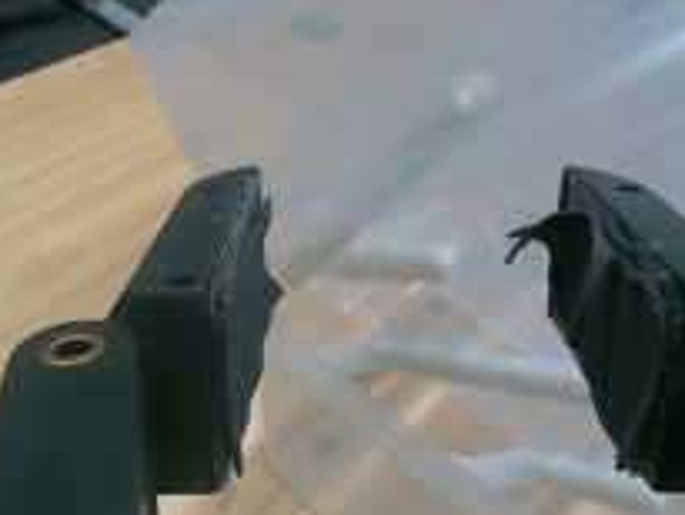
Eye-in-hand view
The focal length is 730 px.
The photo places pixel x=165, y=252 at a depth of 0.09 m.
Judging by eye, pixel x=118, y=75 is 0.54 m from the camera.
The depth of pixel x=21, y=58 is 1.76 m.
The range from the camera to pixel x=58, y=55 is 1.78 m.
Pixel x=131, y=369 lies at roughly 0.07 m from the camera.
